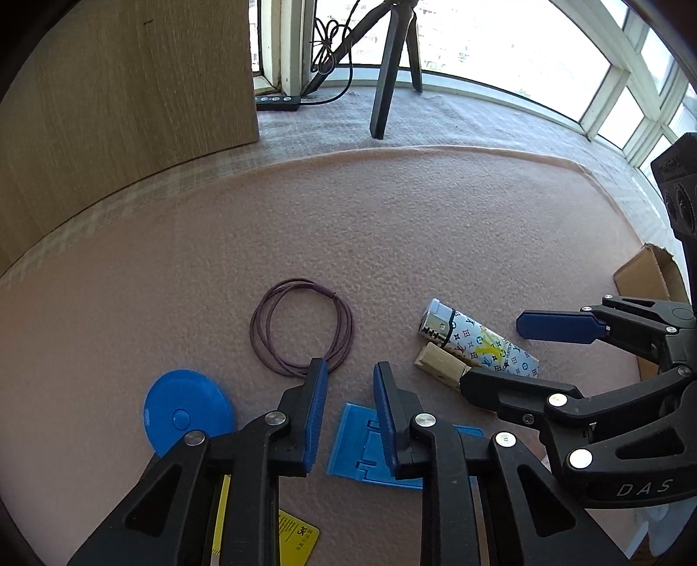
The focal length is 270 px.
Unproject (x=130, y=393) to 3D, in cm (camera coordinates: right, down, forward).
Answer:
(-12.5, 5.5, 10.7)

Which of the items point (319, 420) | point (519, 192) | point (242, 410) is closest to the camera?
point (319, 420)

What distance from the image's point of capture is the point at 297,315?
0.460ft

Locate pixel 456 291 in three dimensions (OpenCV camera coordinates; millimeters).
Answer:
(66, -3, 157)

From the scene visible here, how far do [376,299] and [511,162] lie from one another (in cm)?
25.7

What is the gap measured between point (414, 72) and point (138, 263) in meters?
0.39

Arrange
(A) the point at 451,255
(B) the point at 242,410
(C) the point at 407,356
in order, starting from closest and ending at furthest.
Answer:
(B) the point at 242,410 → (C) the point at 407,356 → (A) the point at 451,255

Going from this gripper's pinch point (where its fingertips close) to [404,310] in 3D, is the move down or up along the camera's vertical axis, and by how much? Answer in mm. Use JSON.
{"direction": "up", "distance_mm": 27}

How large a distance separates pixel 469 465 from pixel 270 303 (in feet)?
0.40

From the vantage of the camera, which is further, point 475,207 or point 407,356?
point 475,207

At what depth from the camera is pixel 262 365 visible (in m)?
0.13

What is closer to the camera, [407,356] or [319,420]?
[319,420]

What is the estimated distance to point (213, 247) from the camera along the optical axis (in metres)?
0.15

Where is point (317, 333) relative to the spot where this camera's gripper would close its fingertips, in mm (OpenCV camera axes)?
(-17, -16, 7)

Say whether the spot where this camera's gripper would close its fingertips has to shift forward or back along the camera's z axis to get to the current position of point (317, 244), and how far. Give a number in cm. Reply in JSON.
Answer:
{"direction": "forward", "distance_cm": 3.1}

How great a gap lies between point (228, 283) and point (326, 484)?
4.75 inches

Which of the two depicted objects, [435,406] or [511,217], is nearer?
[435,406]

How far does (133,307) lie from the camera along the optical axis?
0.425 feet

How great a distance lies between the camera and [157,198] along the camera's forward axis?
0.560 ft

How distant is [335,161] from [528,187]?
0.686 ft

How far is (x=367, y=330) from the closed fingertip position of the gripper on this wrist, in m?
0.02

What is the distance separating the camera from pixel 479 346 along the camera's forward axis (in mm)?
131

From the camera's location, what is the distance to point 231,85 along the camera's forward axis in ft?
0.51

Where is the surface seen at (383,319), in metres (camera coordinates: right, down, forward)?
(0.018, 0.012, 0.144)

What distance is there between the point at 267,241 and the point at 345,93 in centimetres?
26.1

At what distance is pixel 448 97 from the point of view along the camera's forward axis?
325 millimetres

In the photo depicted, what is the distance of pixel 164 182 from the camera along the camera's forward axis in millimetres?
180
